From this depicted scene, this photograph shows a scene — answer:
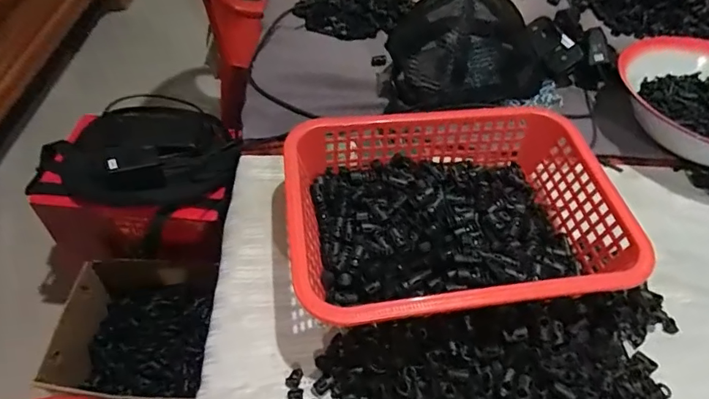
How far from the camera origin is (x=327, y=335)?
426 millimetres

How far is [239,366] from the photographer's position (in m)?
0.400

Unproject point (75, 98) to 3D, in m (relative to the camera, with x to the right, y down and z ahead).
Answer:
(-0.732, -0.265, 1.258)

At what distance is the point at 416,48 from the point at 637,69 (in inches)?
12.09

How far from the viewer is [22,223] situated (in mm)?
998

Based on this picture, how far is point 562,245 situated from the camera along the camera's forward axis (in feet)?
1.570

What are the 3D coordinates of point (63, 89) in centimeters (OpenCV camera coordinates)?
(-75.6, -28.8, 125.1)

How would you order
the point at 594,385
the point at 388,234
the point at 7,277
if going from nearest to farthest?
the point at 594,385 < the point at 388,234 < the point at 7,277

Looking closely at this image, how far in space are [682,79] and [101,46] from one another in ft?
4.276

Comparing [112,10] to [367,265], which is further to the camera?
[112,10]

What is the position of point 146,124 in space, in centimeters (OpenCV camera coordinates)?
(-35.6, -12.8, 82.0)

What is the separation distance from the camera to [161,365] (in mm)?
794

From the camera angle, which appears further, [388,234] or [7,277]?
[7,277]

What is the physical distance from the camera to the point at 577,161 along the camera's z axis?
0.484 metres

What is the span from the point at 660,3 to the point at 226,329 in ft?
2.750

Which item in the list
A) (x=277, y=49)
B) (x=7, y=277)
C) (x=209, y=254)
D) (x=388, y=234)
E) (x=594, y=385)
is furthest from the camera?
(x=7, y=277)

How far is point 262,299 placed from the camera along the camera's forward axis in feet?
1.447

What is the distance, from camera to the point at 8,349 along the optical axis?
0.879 m

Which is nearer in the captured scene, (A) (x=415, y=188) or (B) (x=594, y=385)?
(B) (x=594, y=385)

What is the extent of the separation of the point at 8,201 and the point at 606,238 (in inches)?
44.35

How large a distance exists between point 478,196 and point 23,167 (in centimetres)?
109.2

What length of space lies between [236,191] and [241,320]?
0.467ft

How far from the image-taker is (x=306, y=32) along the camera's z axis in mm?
693
